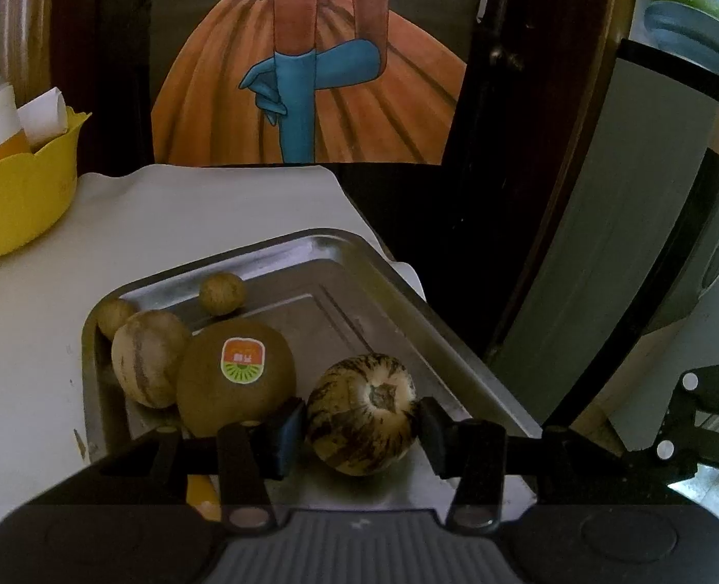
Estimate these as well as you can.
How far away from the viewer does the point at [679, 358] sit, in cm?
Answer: approximately 64.2 centimeters
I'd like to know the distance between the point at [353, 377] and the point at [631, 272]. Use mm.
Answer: approximately 610 millimeters
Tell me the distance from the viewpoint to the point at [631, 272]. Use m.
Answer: approximately 0.535 meters
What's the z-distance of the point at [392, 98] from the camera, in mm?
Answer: approximately 674 millimeters
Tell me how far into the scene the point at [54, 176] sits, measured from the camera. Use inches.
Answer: approximately 9.8 inches
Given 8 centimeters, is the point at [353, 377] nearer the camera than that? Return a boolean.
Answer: false
